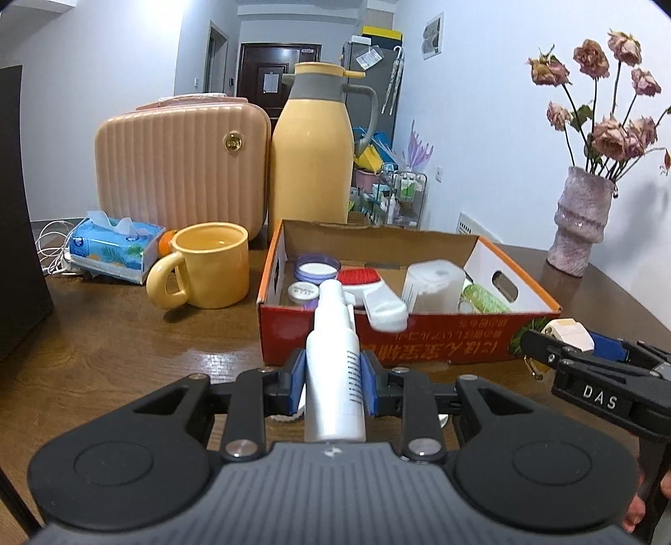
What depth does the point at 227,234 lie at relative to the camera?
39.9cm

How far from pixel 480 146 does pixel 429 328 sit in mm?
1423

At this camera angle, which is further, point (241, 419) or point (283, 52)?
point (283, 52)

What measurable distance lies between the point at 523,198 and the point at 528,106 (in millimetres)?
390

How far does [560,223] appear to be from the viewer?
566 mm

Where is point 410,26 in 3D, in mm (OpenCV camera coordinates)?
(706, -2348, 2137)

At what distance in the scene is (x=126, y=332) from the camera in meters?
0.296

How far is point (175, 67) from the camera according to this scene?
6.198 ft

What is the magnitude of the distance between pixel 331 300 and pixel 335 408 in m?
0.067

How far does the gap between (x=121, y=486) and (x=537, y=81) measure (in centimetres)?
59.4

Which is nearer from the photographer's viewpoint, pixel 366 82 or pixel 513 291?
pixel 513 291

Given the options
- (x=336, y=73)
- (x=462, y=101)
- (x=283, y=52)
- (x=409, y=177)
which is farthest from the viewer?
(x=283, y=52)

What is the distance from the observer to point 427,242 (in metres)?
0.481

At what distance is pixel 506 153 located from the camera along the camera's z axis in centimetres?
112.4

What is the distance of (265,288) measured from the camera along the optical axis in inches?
10.76

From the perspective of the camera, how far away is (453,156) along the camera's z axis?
163.0cm

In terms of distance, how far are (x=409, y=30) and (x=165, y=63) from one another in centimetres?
218.3

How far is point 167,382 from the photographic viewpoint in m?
0.249

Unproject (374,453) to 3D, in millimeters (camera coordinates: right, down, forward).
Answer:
(8, 36, 58)

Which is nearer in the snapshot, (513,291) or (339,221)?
(513,291)

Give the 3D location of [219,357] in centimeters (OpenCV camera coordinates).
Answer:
(-11.4, 7.7, 28.9)

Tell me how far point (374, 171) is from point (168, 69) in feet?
6.526

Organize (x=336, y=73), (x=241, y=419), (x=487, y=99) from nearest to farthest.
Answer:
(x=241, y=419), (x=336, y=73), (x=487, y=99)
